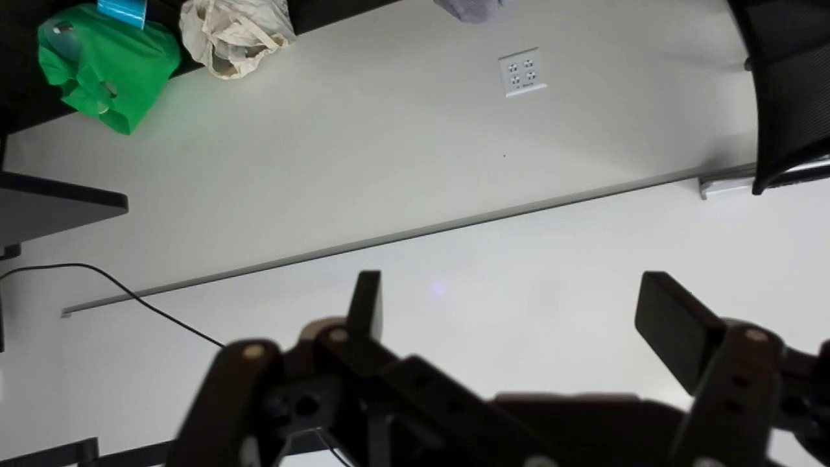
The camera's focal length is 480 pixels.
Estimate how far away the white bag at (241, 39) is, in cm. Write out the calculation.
Physical span ≈ 33.9 cm
Endpoints: (182, 39), (296, 39)
Span in pixels = 296 - 182 = 114 px
Distance = focal length × physical span / span in pixels = 480 × 33.9 / 114 = 142.7 cm
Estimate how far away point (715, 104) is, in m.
1.259
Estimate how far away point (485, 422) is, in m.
0.079
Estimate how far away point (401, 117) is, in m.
1.469
